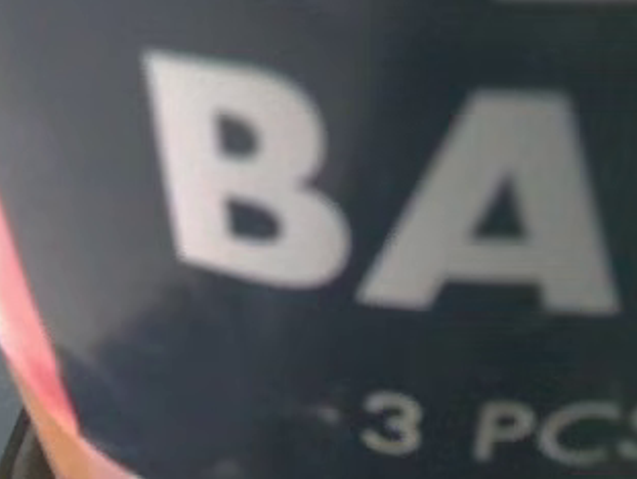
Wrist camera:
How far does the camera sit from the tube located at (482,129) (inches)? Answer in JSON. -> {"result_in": 1.6}
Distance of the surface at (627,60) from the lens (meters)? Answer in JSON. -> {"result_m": 0.039}
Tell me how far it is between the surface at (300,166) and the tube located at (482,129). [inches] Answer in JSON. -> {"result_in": 0.4}
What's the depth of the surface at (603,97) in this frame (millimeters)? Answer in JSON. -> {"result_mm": 40}
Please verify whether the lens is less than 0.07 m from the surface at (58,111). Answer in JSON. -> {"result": true}
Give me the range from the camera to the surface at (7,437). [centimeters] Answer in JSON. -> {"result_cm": 6.2}
